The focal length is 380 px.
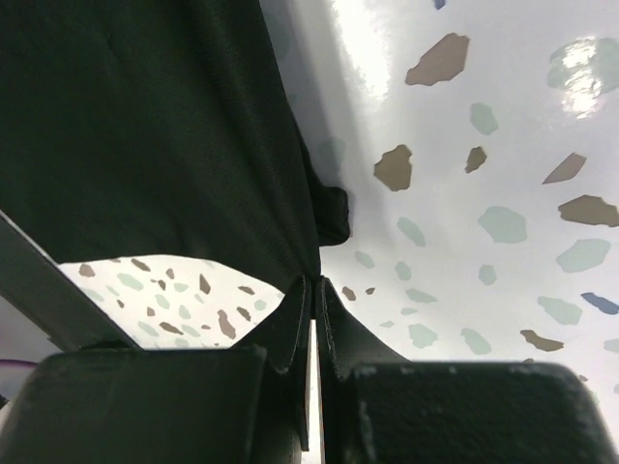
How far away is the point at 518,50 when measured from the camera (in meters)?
0.107

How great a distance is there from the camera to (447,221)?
0.151 metres

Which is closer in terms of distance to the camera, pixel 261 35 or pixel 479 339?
pixel 261 35

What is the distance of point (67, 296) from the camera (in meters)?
0.309

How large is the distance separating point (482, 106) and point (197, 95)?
0.344 feet

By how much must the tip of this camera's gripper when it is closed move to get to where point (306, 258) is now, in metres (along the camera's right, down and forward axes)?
(-0.003, -0.010, 0.003)

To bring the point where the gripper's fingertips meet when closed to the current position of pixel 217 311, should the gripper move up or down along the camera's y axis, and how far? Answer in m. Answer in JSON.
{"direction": "down", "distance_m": 0.031}

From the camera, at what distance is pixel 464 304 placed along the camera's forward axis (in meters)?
0.177

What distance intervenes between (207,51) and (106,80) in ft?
0.204

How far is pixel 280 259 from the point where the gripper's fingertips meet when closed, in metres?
0.043

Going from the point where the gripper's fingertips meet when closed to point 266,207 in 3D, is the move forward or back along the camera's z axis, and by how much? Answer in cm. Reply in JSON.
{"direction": "forward", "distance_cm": 2.0}

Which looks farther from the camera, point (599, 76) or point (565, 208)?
point (565, 208)

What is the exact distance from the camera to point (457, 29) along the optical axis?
109mm

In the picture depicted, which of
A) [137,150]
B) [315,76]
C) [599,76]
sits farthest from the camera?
[137,150]

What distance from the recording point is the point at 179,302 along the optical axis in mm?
262

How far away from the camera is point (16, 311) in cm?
36.4

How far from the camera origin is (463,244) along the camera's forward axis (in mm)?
156

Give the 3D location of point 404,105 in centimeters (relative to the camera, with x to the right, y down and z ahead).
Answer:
(3.0, -4.5, 12.8)

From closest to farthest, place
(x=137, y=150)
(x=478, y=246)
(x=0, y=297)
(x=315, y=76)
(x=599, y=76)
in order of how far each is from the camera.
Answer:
(x=599, y=76)
(x=315, y=76)
(x=478, y=246)
(x=137, y=150)
(x=0, y=297)

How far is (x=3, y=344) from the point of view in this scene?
17.69 inches

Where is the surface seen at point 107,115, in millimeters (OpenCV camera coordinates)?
(-99, -58, 179)

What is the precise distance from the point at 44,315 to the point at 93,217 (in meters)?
0.184

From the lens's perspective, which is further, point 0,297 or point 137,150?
point 0,297

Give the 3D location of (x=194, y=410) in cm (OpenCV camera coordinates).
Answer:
(-1.0, 1.4, 3.1)

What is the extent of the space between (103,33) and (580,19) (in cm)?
16.6

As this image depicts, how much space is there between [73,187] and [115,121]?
0.067 meters

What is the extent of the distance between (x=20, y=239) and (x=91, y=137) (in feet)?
0.466
